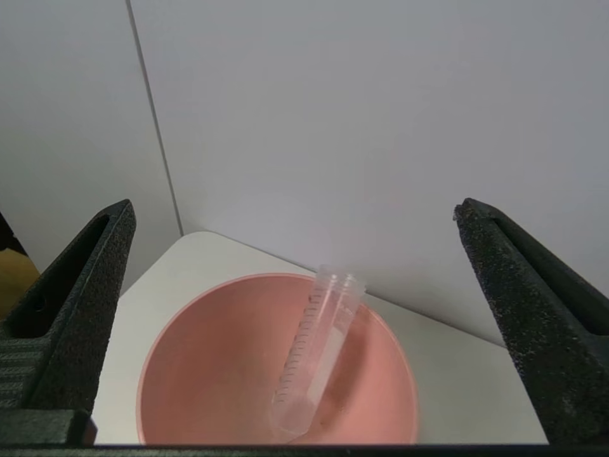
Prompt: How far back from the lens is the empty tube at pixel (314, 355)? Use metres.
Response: 0.278

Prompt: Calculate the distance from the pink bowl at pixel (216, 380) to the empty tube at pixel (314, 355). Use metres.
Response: 0.070

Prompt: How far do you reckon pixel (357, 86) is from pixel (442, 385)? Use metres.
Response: 0.220

